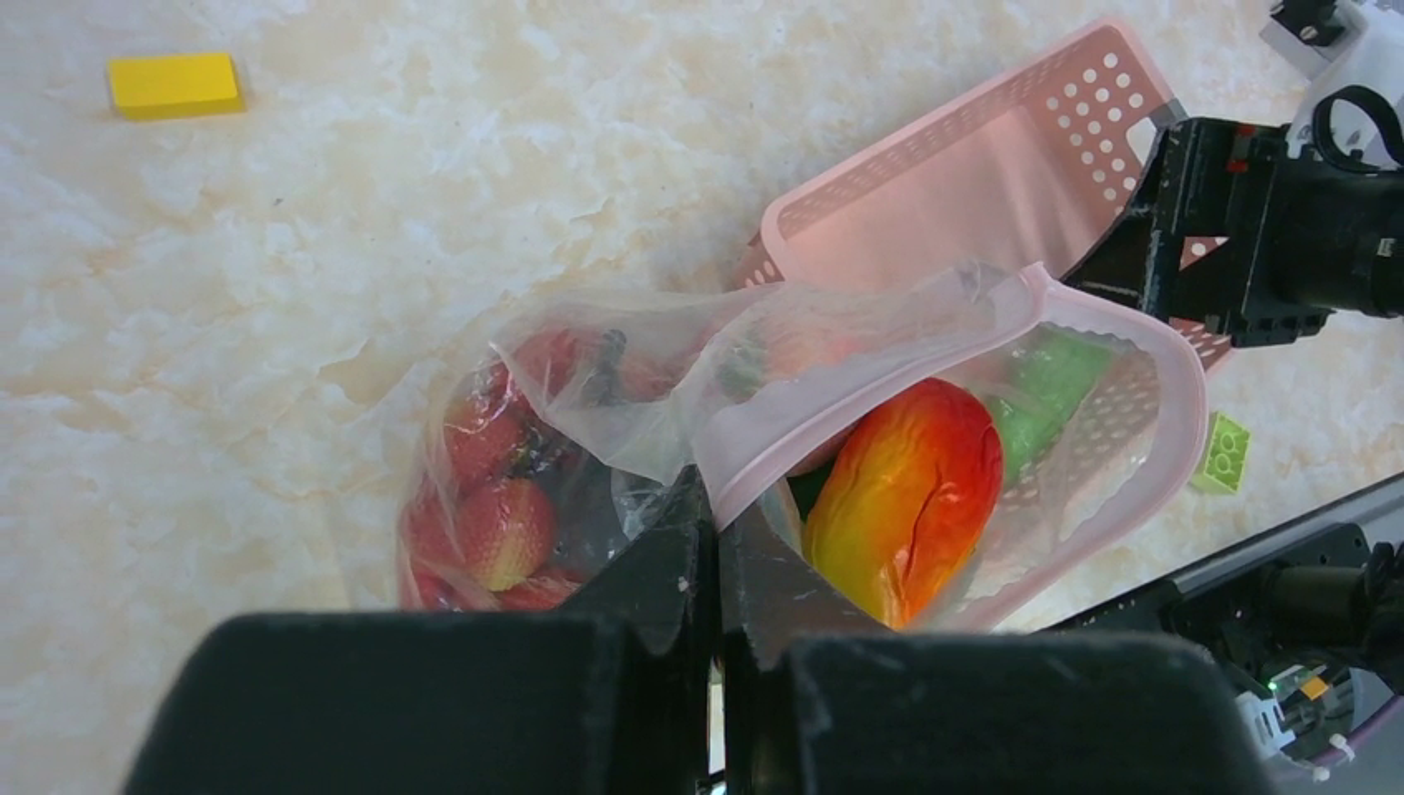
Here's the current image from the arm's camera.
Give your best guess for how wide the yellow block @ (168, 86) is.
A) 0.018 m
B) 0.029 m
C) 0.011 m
B
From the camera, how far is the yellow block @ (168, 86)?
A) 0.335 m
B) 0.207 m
A
